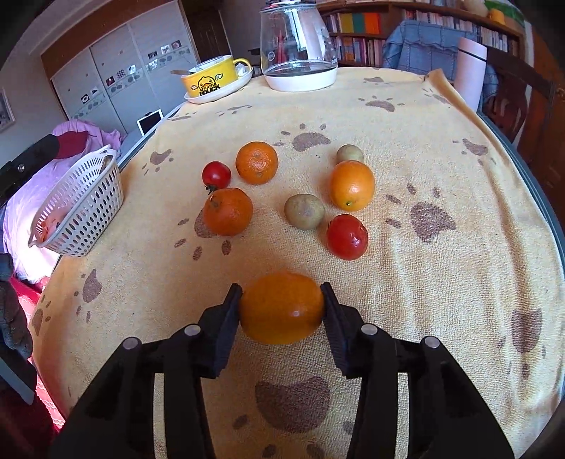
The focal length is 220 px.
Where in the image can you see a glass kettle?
[297,46]

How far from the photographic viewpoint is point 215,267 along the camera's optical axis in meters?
0.161

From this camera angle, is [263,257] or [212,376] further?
[263,257]

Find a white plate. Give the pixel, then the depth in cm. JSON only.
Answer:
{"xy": [227, 90], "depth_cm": 39.2}

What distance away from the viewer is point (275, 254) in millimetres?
158

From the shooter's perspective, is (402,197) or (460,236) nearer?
(460,236)

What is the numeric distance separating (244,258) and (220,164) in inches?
4.00

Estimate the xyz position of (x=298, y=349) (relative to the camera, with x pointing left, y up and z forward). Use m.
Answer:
(-0.011, -0.067, 0.113)

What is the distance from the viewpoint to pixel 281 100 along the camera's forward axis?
32.1 cm

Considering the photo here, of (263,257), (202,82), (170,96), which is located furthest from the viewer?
(170,96)

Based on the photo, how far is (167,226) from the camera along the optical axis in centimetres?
19.9

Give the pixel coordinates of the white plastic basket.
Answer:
[76,208]

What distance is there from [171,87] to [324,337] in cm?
380.9

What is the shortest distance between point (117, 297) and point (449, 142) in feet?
1.366

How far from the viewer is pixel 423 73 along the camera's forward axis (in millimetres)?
688

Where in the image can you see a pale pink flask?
(471,69)

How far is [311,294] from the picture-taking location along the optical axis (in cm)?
10.0

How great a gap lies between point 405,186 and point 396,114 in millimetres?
150

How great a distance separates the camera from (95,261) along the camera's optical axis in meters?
0.189

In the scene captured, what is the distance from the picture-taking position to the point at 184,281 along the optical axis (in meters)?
0.157

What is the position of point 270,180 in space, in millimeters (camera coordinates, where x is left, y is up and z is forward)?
(10, 50, 206)
